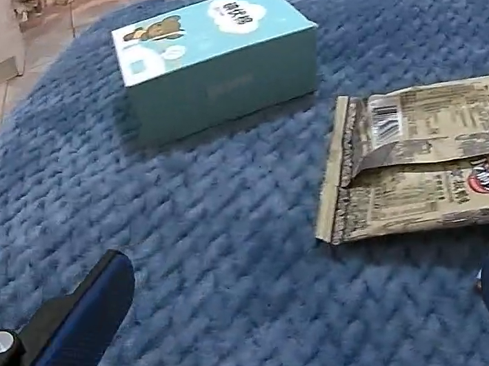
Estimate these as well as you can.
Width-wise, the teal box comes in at 10.8 cm.
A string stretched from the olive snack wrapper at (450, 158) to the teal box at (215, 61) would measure 12.4 cm.
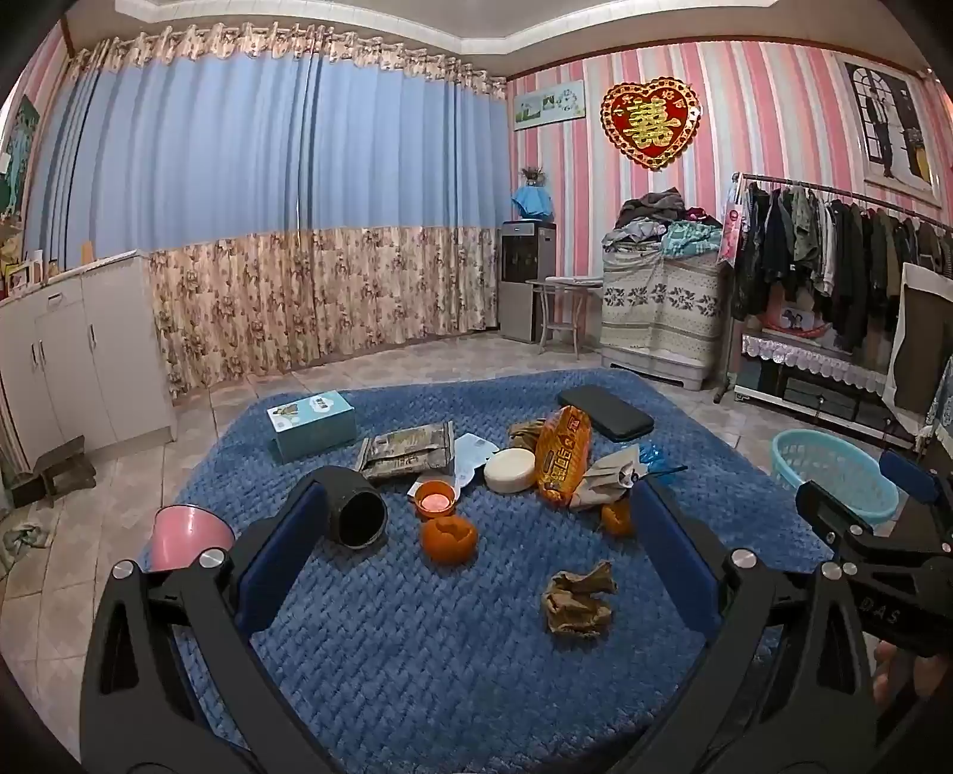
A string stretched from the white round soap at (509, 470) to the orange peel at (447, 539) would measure 12.5 cm.
